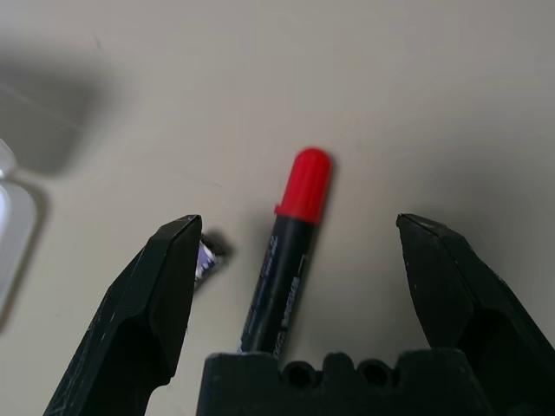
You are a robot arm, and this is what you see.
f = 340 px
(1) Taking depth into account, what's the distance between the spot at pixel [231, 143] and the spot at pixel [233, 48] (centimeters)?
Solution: 5.2
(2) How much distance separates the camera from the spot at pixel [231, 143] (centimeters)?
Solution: 17.0
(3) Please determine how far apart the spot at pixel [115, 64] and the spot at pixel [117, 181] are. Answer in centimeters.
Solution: 6.8
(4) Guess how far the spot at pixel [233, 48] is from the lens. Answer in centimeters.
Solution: 17.8
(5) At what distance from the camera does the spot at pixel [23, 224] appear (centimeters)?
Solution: 17.4
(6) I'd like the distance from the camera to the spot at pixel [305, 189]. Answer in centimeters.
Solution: 14.8
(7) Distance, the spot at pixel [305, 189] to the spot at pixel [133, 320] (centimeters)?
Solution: 9.3
